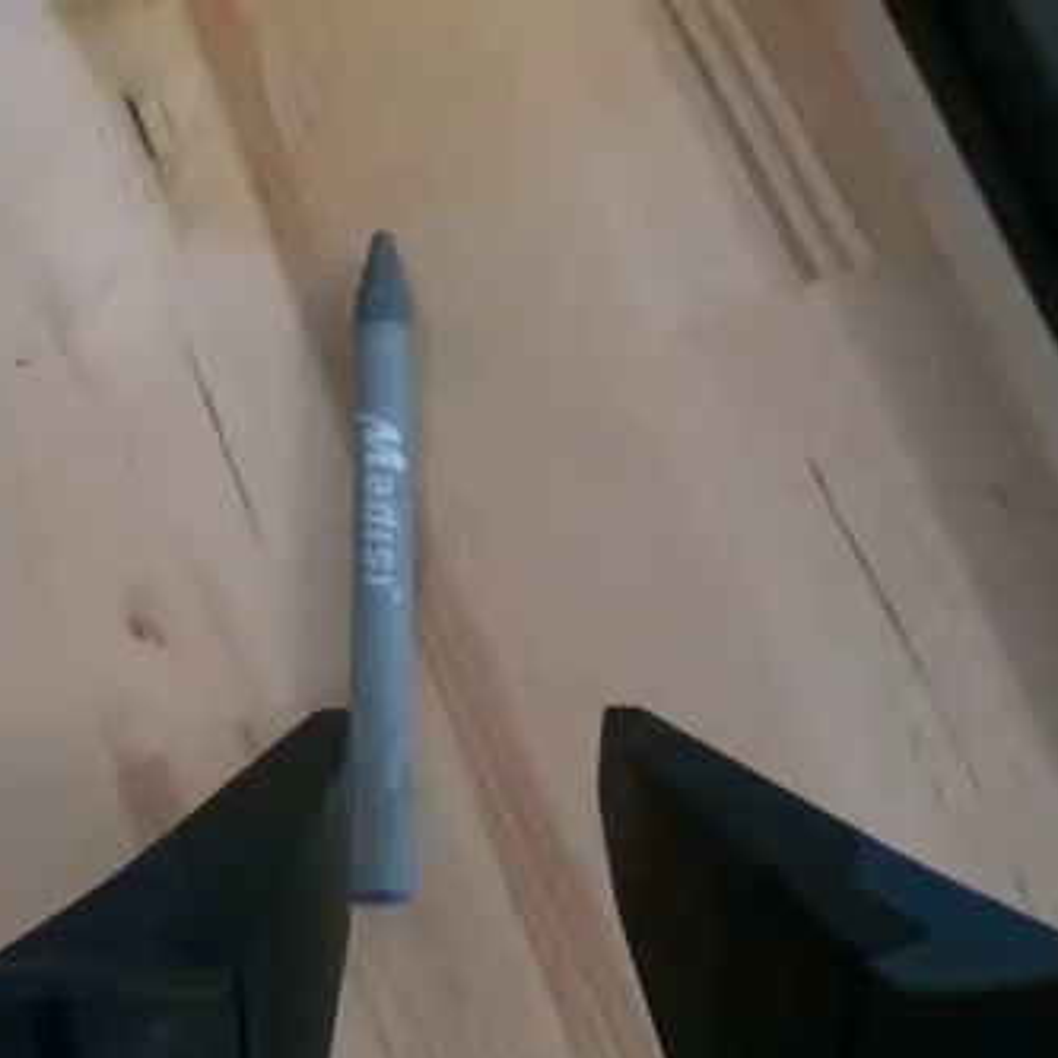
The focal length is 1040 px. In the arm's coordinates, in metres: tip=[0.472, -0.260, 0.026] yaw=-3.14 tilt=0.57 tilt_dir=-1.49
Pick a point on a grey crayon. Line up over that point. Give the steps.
Grey crayon: pixel (379, 554)
Where the gripper would land: (483, 755)
Offset right in the picture ≈ -0.014 m
Offset up in the picture ≈ 0.025 m
Picture right, in the arm's axes = (cos(yaw), sin(yaw)) = (cos(-3.14), sin(-3.14)) = (-1.000, -0.002)
Picture up, in the arm's axes = (-sin(yaw), cos(yaw)) = (0.002, -1.000)
Move = offset right × picture right + offset up × picture up = -0.014 × (-1.000, -0.002) + 0.025 × (0.002, -1.000) = (0.014, -0.025) m
Target = tip + move = (0.472, -0.260) + (0.014, -0.025) = (0.486, -0.285) m
Length of the move = √(0.014² + (-0.025)²) = 0.029 m
Lined up to begin with (within 0.02 m)? 0.029 ≥ 0.02, so no
